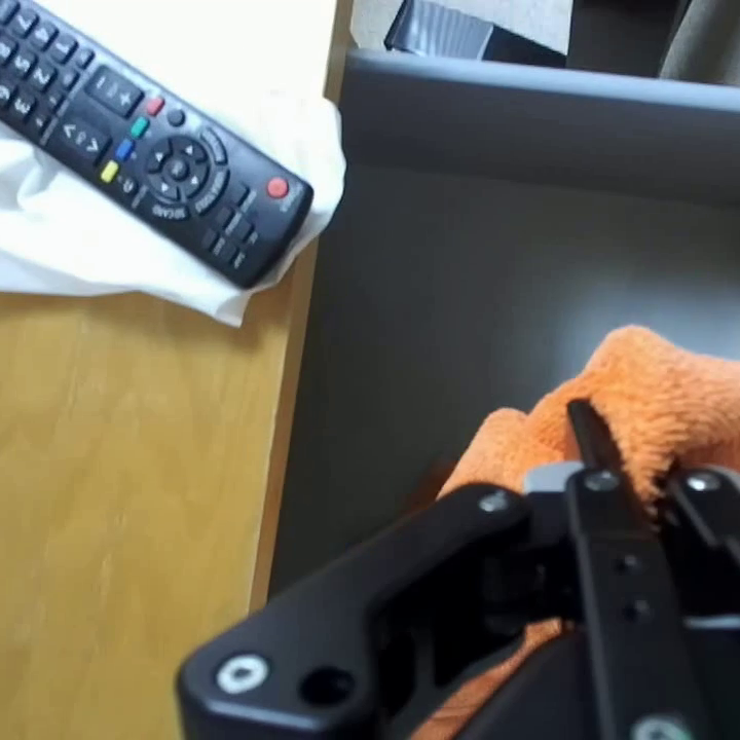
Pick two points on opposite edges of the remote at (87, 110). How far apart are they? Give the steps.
Actual size ≈ 4.9 cm
Opposite edges: (56, 158), (121, 61)
Size in the image = √((121 − 56)² + (158 − 61)²) = 117 px
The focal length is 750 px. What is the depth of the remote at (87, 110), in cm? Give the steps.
Depth = focal length × actual size / size in the image = 750 × 4.9 / 117 = 31.4 cm
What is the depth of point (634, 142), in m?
0.45
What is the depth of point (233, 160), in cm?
30.4
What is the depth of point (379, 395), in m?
0.56
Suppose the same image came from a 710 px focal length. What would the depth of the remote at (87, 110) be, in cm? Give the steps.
Depth = focal length × actual size / size in the image = 710 × 4.9 / 117 = 29.7 cm
